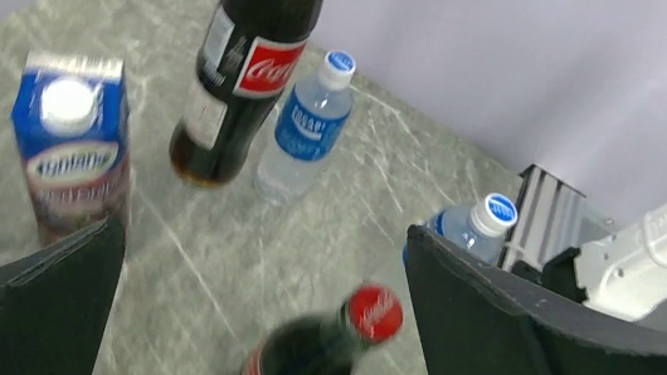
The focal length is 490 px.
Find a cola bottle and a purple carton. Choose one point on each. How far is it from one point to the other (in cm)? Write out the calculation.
Cola bottle: pixel (268, 8), depth ≈ 27.6 cm
Purple carton: pixel (71, 108), depth ≈ 30.1 cm
Offset across the image ≈ 13.3 cm
Depth offset = 30.1 - 27.6 = 2.5 cm
Distance = sqrt(offset across the image^2 + depth offset^2) = sqrt(13.3^2 + 2.5^2) = 13.5 cm
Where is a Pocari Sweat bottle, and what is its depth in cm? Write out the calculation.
Pixel: (316, 110)
Edge pixels: (281, 114), (336, 140)
Size in the image = sqrt((336 - 281)^2 + (140 - 114)^2) = 61 px
Real size ≈ 6.0 cm
Distance = focal length * real size / size in the image = 490 * 6.0 / 61 = 48.2 cm
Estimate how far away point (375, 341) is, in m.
0.228
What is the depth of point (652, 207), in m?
0.708
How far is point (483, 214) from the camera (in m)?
0.399
